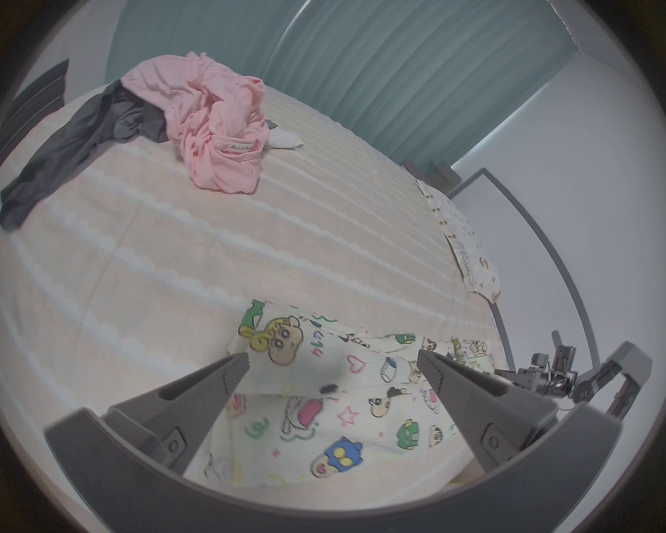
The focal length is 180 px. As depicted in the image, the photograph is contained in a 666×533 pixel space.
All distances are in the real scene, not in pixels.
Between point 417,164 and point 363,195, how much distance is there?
54.61 inches

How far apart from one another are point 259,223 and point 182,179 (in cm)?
13.9

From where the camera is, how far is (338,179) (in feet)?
1.441

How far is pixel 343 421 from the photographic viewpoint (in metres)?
0.152

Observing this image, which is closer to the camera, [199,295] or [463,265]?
[199,295]

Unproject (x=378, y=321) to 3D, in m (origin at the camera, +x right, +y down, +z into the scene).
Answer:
(0.071, 0.084, 0.268)

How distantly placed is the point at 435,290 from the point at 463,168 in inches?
56.87

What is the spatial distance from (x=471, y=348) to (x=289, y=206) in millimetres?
516

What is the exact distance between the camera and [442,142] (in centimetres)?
118.9

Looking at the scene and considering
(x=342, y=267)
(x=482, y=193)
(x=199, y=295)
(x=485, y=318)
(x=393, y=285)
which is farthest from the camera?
(x=482, y=193)

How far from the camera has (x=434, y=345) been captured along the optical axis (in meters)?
0.290

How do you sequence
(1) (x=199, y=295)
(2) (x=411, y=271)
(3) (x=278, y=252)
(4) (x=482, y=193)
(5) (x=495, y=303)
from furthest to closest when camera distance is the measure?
(4) (x=482, y=193) → (5) (x=495, y=303) → (2) (x=411, y=271) → (3) (x=278, y=252) → (1) (x=199, y=295)

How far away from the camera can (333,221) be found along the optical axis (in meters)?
0.332

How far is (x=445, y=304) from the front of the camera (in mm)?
432

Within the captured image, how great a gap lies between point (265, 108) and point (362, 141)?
24.18 inches

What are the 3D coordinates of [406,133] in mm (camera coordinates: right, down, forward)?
(583, -1052, 1161)

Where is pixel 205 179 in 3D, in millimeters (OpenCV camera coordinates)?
(-176, -121, 203)

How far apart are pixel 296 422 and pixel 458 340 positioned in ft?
1.379

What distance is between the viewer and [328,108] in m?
1.015

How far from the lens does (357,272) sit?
29.6cm

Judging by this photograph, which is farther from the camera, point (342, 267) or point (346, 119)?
point (346, 119)

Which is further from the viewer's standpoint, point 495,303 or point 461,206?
point 461,206

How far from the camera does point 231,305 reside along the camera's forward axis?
167 millimetres
